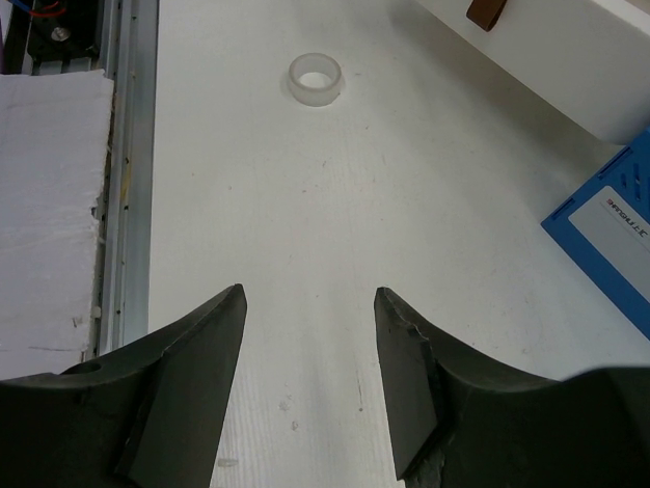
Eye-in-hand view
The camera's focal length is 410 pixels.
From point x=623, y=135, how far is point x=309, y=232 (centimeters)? approx 23.7 centimetres
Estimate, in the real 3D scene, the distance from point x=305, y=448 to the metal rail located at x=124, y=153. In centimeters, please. Roughly 31.0 centimetres.
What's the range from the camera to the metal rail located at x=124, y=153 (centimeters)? Maybe 38.8 centimetres.
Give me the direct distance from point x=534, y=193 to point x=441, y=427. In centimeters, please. approx 34.2 centimetres
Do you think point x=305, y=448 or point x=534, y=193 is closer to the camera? Looks like point x=305, y=448.
